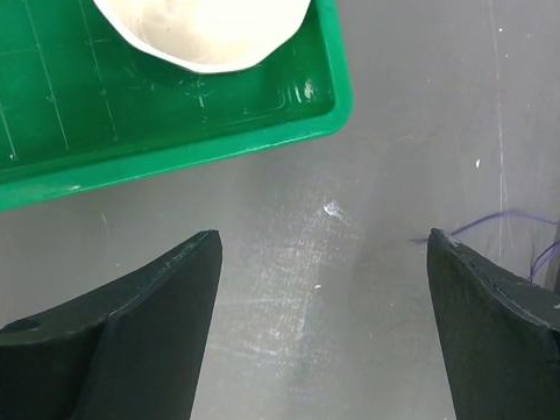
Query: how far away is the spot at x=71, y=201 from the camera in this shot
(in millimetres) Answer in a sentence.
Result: The distance between the lens and the spot at x=71, y=201 is 264 millimetres.
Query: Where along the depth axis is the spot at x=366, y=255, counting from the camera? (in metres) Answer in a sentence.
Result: The spot at x=366, y=255 has a depth from the camera of 0.326 metres.
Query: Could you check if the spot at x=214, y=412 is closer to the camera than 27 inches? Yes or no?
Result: Yes.
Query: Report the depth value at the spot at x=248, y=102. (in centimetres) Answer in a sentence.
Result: The camera is separated from the spot at x=248, y=102 by 28.2 centimetres.
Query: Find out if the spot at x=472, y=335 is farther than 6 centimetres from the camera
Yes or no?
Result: Yes.
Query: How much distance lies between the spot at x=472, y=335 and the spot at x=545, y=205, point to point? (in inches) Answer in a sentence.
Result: Taking depth into account, the spot at x=472, y=335 and the spot at x=545, y=205 are 13.0 inches apart.
